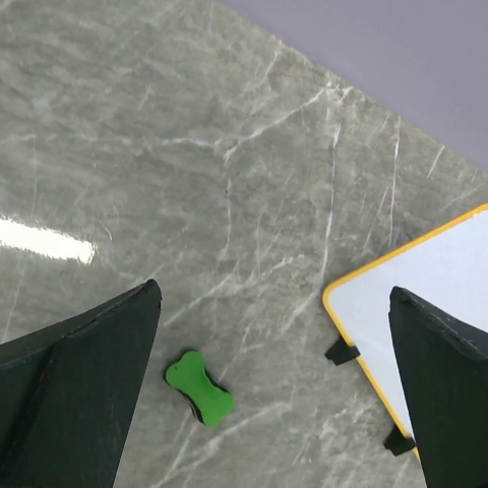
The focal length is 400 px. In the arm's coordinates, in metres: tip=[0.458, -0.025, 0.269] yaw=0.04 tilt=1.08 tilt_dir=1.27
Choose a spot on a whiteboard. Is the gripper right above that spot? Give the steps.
Whiteboard: at (470, 268)
Spot straight below the gripper: (138, 288)
Gap right in the picture ≈ 0.308 m
Gap up in the picture ≈ 0.025 m
Picture right, in the arm's axes = (cos(yaw), sin(yaw)) = (cos(0.04), sin(0.04)) = (0.999, 0.040)
Picture up, in the arm's axes = (-sin(yaw), cos(yaw)) = (-0.040, 0.999)
Move = gap right × picture right + gap up × picture up = 0.308 × (0.999, 0.040) + 0.025 × (-0.040, 0.999) = (0.307, 0.037) m
New position = tip + move = (0.458, -0.025) + (0.307, 0.037) = (0.765, 0.012) m
Distance to move = √(0.307² + 0.037²) = 0.309 m
Lined up (within 0.02 m)? 0.309 ≥ 0.02, so no
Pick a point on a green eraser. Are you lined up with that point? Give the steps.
Green eraser: at (212, 402)
Spot straight below the gripper: (138, 288)
Gap right in the picture ≈ 0.069 m
Gap up in the picture ≈ -0.106 m
Picture right, in the arm's axes = (cos(yaw), sin(yaw)) = (cos(0.04), sin(0.04)) = (0.999, 0.040)
Picture up, in the arm's axes = (-sin(yaw), cos(yaw)) = (-0.040, 0.999)
Move = gap right × picture right + gap up × picture up = 0.069 × (0.999, 0.040) + (-0.106) × (-0.040, 0.999) = (0.073, -0.103) m
New position = tip + move = (0.458, -0.025) + (0.073, -0.103) = (0.531, -0.128) m
Distance to move = √(0.073² + (-0.103)²) = 0.126 m
Lined up (within 0.02 m)? 0.126 ≥ 0.02, so no
